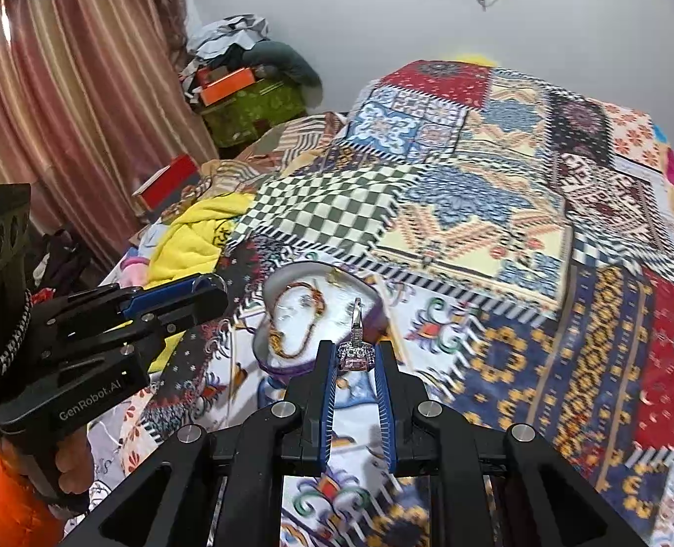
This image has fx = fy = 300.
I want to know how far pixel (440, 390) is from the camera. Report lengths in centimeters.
18.9 centimeters
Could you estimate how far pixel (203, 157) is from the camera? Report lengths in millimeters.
1659 millimeters
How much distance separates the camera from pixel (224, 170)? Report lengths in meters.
0.929 meters
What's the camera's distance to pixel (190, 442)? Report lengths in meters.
0.062 meters
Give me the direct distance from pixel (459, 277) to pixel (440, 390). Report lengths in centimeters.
9.0 centimeters
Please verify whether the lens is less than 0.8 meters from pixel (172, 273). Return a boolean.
true
